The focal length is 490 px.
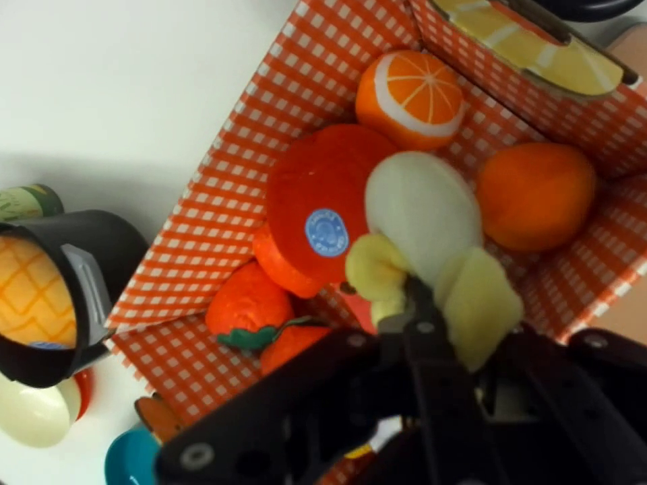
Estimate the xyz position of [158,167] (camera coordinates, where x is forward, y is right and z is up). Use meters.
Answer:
(0.373, -0.122, 0.056)

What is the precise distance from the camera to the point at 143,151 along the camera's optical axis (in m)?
0.375

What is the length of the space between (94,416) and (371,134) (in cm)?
35.4

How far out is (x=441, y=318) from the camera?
13.3cm

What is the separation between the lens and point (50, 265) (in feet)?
1.022

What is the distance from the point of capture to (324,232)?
0.247 metres

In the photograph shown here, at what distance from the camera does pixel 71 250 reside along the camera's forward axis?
0.309 m

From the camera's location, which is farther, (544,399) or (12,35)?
(12,35)

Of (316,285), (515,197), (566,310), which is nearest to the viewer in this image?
(566,310)

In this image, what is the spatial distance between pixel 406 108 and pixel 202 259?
14.6cm

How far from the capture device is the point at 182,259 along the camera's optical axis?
0.286 metres

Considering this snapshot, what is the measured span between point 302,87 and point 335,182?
51 millimetres

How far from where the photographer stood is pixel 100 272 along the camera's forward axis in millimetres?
317

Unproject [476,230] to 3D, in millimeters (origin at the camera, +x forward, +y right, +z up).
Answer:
(154, 48, 4)

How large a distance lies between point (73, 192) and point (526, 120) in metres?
0.340

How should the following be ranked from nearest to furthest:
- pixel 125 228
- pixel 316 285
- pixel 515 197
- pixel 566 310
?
pixel 566 310 < pixel 515 197 < pixel 316 285 < pixel 125 228

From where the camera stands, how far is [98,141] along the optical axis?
38.5 cm

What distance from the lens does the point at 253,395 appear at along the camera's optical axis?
0.102 meters

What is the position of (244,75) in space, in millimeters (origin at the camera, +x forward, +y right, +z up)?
(336, -53, 113)

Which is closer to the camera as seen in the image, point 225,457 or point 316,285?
point 225,457

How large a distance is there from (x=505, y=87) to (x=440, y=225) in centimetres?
12.7

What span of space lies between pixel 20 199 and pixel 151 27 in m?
0.158

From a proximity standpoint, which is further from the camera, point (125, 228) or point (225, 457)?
point (125, 228)
